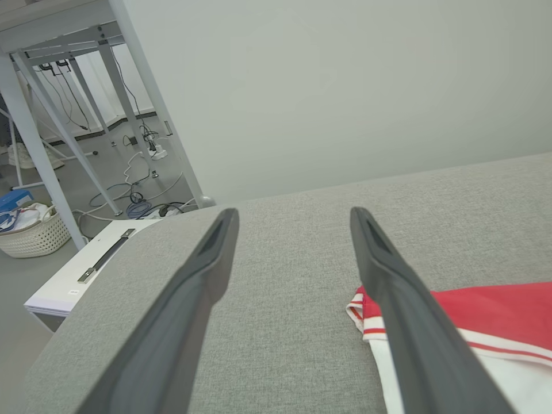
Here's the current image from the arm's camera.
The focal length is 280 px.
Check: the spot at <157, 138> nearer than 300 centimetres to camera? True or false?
true
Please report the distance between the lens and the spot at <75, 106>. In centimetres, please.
approx. 234.9 centimetres
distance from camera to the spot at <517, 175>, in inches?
approx. 14.5 inches
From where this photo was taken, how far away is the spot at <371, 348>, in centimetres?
approx. 22.5 centimetres
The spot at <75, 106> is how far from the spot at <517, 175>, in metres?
approx. 2.958 metres
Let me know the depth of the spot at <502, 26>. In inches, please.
approx. 19.1 inches
